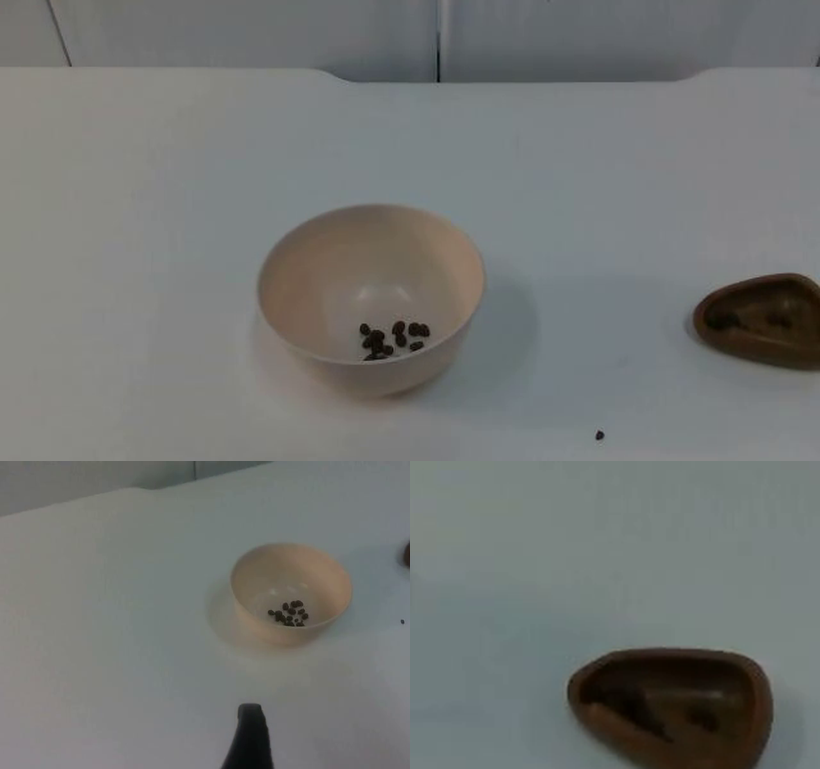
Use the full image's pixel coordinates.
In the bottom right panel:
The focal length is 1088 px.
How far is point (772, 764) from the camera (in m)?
0.507
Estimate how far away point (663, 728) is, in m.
0.517
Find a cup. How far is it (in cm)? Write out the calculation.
Pixel: (672, 714)
Opposite edges: (578, 721), (772, 721)
Size in pixels = 772 - 578 = 194 px
True size: about 8.8 cm
Distance = focal length * true size / size in pixels = 1088 * 8.8 / 194 = 49.4 cm
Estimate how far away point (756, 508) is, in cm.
63.9
